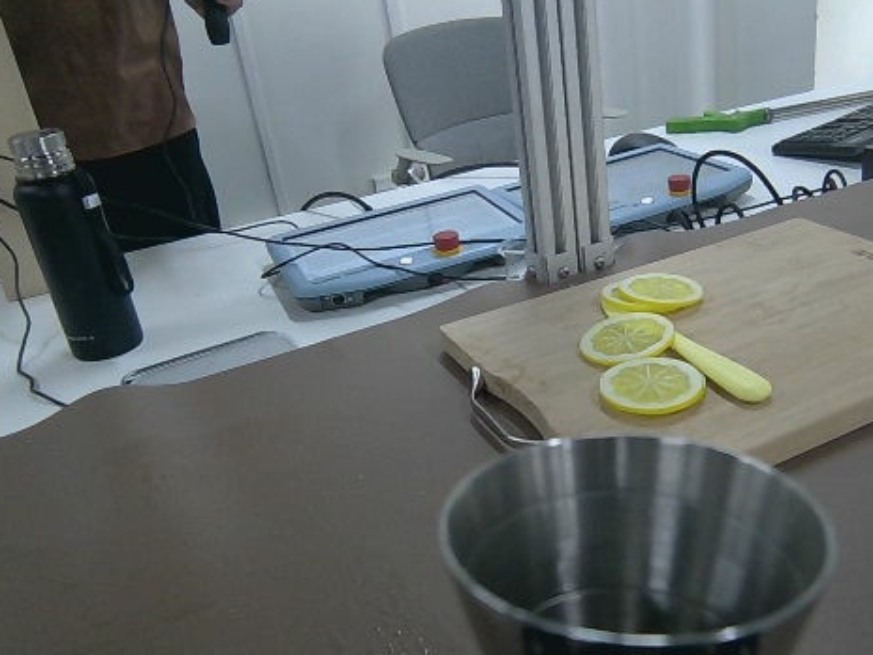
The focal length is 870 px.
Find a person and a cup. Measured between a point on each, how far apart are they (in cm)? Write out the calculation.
Person: pixel (93, 42), depth ≈ 133.6 cm
Cup: pixel (634, 597), depth ≈ 19.0 cm
Gap across the image ≈ 86.9 cm
Depth gap = 133.6 − 19.0 = 114.6 cm
Total distance = √(gap across the image² + depth gap²) = √(86.9² + 114.6²) = 143.8 cm
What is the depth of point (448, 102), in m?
2.223
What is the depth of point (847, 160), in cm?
124.1
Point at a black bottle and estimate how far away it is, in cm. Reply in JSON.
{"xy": [74, 247], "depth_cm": 84.6}
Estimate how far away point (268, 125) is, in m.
2.451
